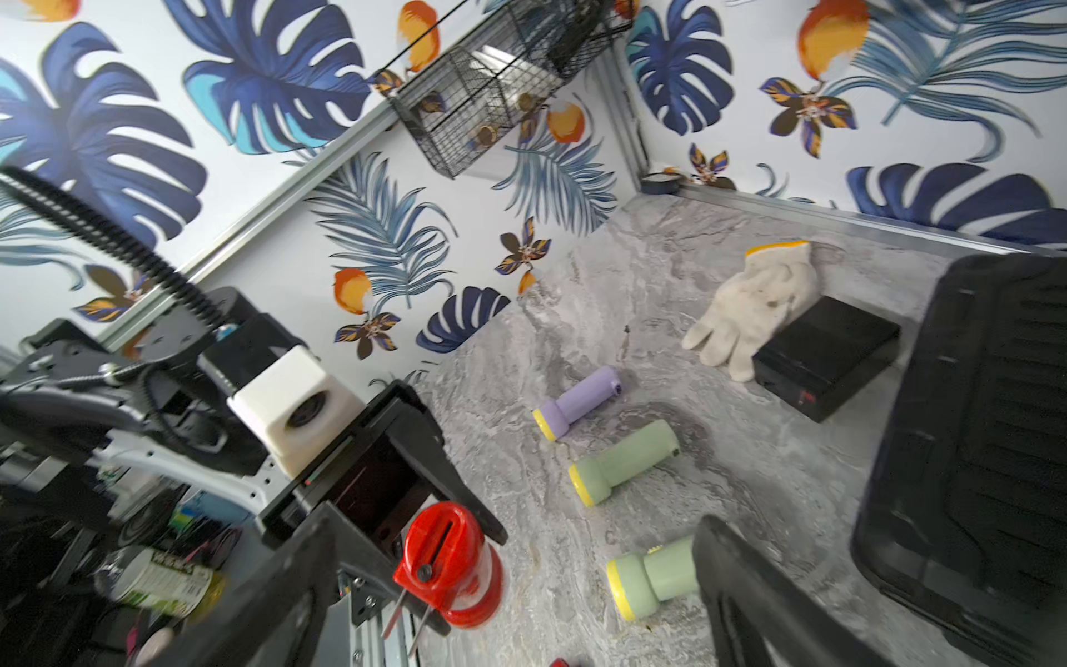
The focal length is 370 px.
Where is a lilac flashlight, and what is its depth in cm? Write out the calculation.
Location: (557, 413)
Edge pixels: (540, 428), (616, 372)
Span in the image = sqrt((616 - 540)^2 + (428 - 372)^2) = 94 px
True span: about 12.1 cm
Distance = focal length * true span / span in the image = 370 * 12.1 / 94 = 47.6 cm
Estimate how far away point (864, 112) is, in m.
0.436
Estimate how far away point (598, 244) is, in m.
0.762
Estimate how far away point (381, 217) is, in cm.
68.0
